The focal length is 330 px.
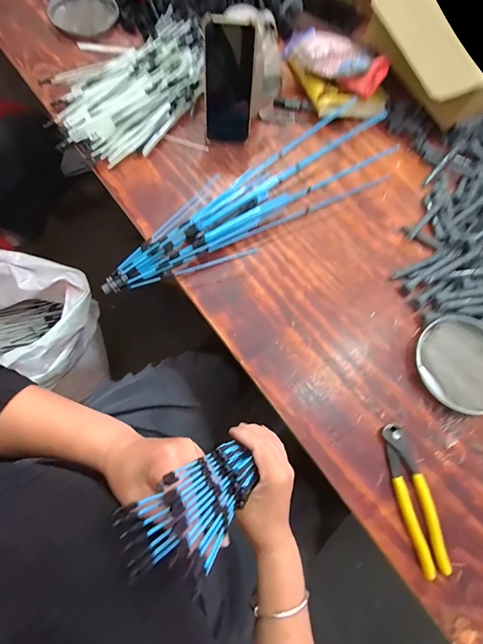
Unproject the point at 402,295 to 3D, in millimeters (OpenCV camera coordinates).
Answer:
(249, -41, 506)

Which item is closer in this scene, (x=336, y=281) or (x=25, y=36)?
(x=336, y=281)

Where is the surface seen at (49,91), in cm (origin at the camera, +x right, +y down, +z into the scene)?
(-33.8, -40.6, 57.8)

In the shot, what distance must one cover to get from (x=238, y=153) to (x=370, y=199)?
0.245 meters

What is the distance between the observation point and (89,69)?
0.594m

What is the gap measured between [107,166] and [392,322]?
1.695 feet

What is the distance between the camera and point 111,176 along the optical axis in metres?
0.539

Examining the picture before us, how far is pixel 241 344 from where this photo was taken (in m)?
0.458

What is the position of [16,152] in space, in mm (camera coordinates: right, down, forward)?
(-478, -361, 699)

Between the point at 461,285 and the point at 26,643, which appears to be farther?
the point at 461,285

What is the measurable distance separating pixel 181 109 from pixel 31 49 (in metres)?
0.321

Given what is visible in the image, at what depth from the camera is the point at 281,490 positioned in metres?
0.334

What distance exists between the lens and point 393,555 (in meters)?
0.386

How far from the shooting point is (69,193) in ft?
3.790

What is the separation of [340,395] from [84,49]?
79.0 cm

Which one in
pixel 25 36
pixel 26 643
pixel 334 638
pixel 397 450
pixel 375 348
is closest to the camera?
pixel 26 643

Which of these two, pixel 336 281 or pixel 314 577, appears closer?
pixel 336 281

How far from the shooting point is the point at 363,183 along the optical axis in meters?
0.572

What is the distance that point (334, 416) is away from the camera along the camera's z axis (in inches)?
17.43

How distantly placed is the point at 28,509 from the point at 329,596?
1.101 meters

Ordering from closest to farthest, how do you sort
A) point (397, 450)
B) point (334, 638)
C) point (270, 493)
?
point (270, 493) < point (397, 450) < point (334, 638)

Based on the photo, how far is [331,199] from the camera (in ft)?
1.829

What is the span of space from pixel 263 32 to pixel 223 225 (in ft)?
0.929
